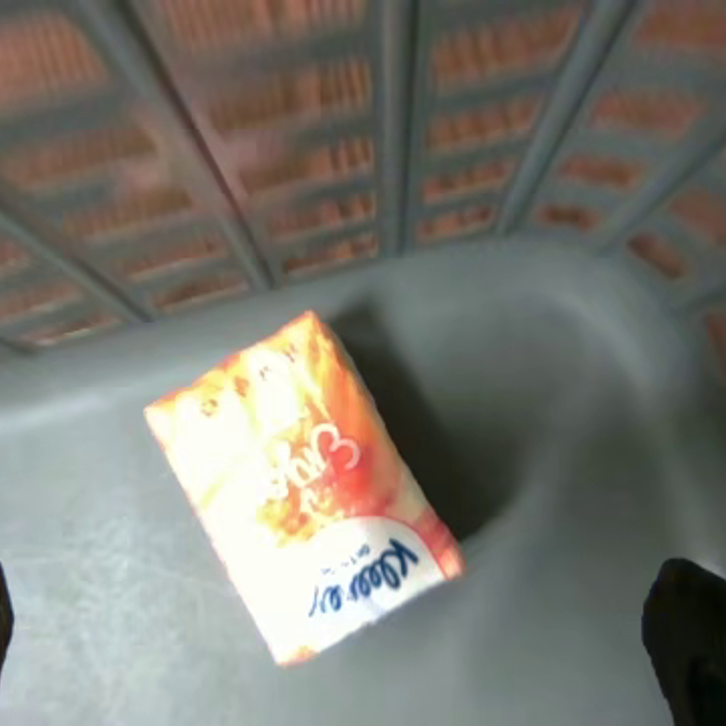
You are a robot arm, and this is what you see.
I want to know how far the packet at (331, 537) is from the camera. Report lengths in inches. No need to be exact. 6 inches.
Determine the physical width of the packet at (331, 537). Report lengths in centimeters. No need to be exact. 5 centimeters.
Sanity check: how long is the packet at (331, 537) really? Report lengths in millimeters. 71 millimeters.
